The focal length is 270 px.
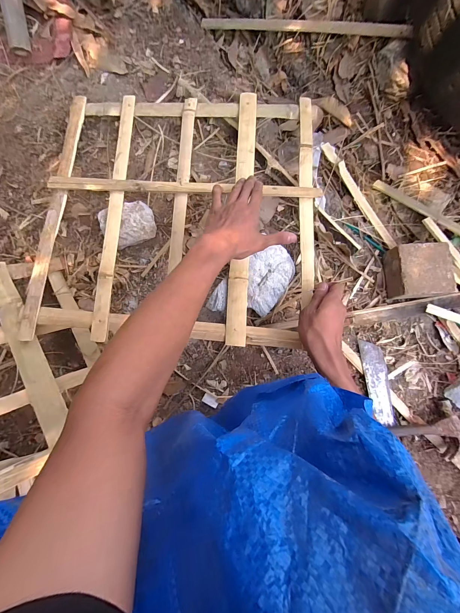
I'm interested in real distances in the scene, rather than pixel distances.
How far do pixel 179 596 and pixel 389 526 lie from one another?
0.126 metres

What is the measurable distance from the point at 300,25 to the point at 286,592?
0.865 meters

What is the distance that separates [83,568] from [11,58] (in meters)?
0.941

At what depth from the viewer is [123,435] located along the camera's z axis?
199mm

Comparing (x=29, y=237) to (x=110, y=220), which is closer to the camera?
(x=110, y=220)

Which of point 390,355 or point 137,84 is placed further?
point 137,84

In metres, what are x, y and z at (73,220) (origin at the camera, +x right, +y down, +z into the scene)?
(-0.332, -0.181, 0.569)

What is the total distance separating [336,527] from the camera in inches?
4.95

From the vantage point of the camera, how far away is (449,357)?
53.5 centimetres

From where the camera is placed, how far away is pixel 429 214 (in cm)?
53.7

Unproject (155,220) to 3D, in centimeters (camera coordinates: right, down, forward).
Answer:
(-15.6, -18.0, 56.2)

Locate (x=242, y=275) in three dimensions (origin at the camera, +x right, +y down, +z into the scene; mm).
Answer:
(23, -55, 482)

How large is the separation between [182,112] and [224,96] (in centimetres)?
12.0

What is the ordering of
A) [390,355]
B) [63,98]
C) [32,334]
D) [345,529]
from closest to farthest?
[345,529] → [32,334] → [390,355] → [63,98]

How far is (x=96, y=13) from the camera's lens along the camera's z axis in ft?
2.021

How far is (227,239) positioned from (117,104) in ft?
1.483

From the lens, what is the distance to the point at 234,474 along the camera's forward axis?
155 mm

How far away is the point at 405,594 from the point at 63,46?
0.963 metres

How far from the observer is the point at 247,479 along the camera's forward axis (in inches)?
5.94

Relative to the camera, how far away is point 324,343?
0.392 meters

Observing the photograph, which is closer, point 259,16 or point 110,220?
point 110,220

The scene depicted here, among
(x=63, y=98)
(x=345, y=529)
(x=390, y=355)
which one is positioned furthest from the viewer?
(x=63, y=98)

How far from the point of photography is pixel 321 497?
13.7cm
